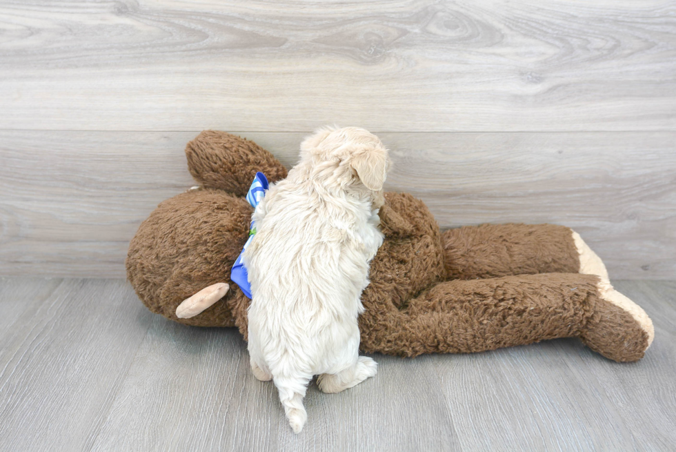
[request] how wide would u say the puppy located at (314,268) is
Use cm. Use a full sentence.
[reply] The width across the puppy located at (314,268) works out to 13.2 cm.
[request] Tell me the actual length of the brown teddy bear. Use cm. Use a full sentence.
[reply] The true length of the brown teddy bear, not its pixel size, is 61.4 cm.
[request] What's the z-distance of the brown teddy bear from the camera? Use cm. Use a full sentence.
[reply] The brown teddy bear sits 71.5 cm from the camera.
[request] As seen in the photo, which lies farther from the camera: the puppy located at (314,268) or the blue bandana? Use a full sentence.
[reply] Given the puppy located at (314,268) and the blue bandana, the farther one from the lens is the blue bandana.
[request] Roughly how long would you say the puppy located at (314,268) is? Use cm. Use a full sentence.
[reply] Lengthwise, the puppy located at (314,268) comes in at around 32.1 cm.
